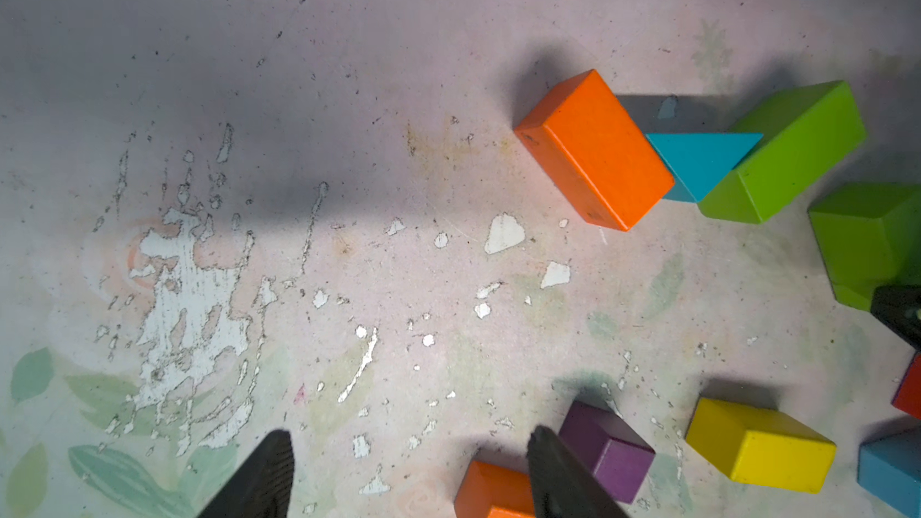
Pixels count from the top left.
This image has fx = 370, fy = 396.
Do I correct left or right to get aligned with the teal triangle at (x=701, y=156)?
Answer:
Right
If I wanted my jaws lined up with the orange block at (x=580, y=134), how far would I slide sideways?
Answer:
6.7 centimetres to the right
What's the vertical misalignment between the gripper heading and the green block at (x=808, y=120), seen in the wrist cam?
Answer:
5.0 centimetres up
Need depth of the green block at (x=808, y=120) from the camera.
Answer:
Around 15.9 centimetres
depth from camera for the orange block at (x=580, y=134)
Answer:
Around 14.7 centimetres
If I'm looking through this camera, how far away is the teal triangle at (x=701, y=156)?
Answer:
Around 15.6 centimetres
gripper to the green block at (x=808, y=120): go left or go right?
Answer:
Right
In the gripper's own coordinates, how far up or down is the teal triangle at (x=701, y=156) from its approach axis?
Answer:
3.8 centimetres up
